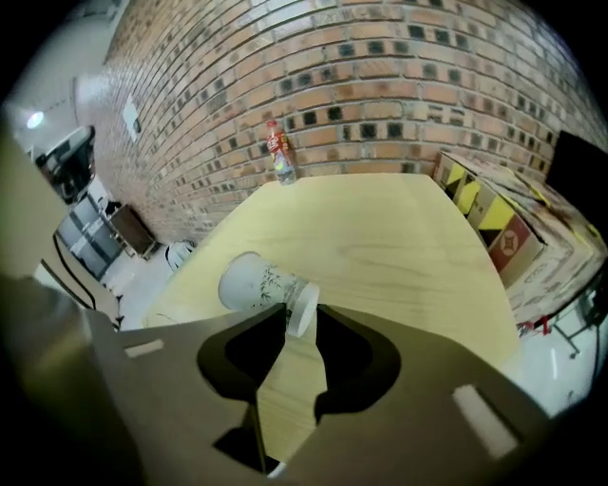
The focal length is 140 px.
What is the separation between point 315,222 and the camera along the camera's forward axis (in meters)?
0.267

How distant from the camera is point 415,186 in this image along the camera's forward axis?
0.956 feet

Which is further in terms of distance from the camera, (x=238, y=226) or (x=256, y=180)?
(x=256, y=180)

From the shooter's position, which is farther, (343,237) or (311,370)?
(343,237)

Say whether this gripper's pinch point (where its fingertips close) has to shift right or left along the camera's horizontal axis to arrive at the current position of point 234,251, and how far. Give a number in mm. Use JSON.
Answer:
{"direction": "left", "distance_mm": 127}

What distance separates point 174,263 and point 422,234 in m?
1.665

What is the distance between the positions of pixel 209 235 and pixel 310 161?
37.8cm

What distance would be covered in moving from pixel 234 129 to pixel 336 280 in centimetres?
59.3

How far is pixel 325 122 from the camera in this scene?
13.44 inches

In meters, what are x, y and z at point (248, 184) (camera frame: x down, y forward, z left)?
(-0.233, 0.580, 0.240)

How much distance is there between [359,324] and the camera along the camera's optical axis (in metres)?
0.069

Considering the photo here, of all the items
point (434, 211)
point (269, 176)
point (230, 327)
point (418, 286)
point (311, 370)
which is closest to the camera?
point (230, 327)

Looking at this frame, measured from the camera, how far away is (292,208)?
0.330 metres

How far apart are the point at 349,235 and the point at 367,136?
1.053 ft

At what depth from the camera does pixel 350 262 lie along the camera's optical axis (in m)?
0.184

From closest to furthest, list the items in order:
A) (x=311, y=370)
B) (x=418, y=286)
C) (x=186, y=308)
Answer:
(x=311, y=370), (x=418, y=286), (x=186, y=308)

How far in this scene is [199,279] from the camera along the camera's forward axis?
0.731 feet

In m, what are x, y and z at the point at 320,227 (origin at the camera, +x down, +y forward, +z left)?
(-0.019, 0.253, -0.031)

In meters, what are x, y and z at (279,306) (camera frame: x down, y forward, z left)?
(0.049, 0.097, 0.017)

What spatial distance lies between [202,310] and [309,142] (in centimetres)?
49.1

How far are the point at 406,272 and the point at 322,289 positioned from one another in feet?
0.344

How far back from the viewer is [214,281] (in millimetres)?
211

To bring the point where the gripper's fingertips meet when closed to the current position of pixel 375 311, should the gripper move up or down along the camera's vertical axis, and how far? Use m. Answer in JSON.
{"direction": "down", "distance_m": 0.024}

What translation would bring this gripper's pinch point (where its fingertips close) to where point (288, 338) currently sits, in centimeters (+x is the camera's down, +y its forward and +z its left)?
(5.1, 2.3, 0.9)

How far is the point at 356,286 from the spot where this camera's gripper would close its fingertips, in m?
0.085

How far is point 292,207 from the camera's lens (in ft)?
1.096

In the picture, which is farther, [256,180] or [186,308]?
[256,180]
